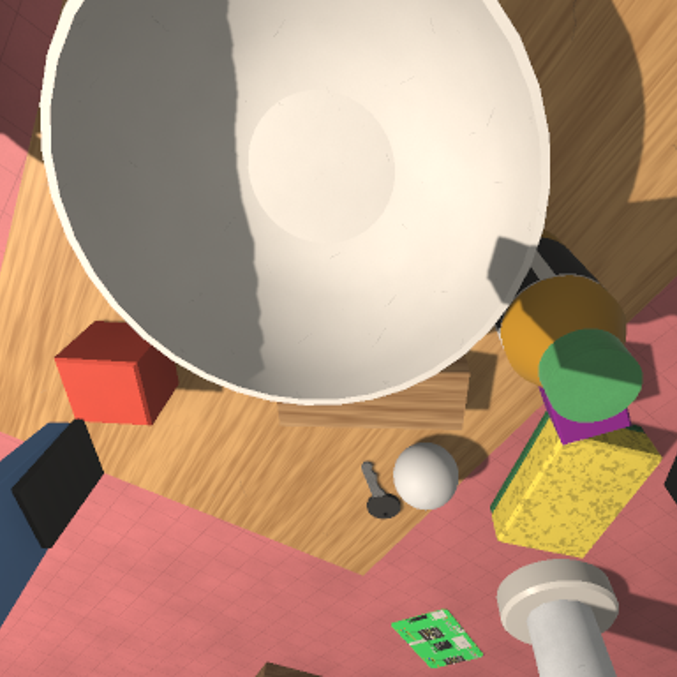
[request] What's the left/right, up/down, in/out move that gets the jaws onto the ball? Measure in inches. Use signs: + is right and up and forward.
[reply] [1.0, -5.6, 5.2]
[request] the depth at the cube near (115, 376)? Measure in inches.
[reply] 9.1
[request] How far must the end effector travel sideways and vertically to aim directly at the card? Measure in inches. Use signs: + is right and up.
[reply] [2.0, -15.0]
